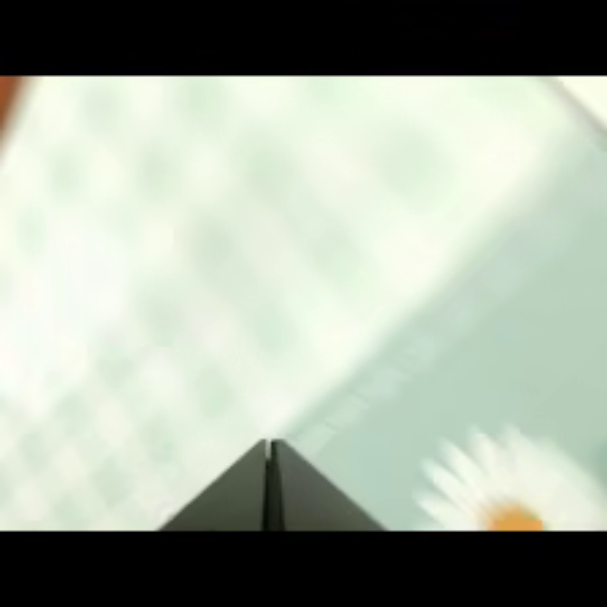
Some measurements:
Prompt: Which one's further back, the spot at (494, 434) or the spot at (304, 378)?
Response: the spot at (304, 378)

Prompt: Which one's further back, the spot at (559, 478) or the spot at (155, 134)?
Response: the spot at (155, 134)

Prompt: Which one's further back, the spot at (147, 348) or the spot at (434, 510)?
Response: the spot at (147, 348)

